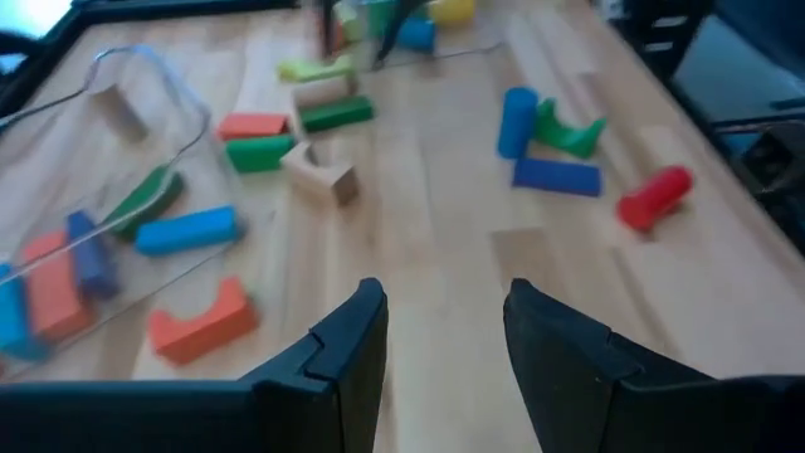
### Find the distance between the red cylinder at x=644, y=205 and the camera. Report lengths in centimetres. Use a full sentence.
The distance between the lens and the red cylinder at x=644, y=205 is 31.3 centimetres.

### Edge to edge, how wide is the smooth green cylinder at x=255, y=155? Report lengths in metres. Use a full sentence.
Side to side, the width of the smooth green cylinder at x=255, y=155 is about 0.030 metres.

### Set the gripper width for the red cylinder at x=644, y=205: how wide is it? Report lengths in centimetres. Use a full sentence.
The red cylinder at x=644, y=205 has a width of 2.7 centimetres.

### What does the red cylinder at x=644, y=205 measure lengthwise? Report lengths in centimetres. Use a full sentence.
From one end to the other, the red cylinder at x=644, y=205 is roughly 6.6 centimetres.

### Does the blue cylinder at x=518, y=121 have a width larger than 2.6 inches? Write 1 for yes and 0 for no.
0

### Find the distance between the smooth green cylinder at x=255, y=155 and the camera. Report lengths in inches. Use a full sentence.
Looking through the camera, the smooth green cylinder at x=255, y=155 is about 14.7 inches away.

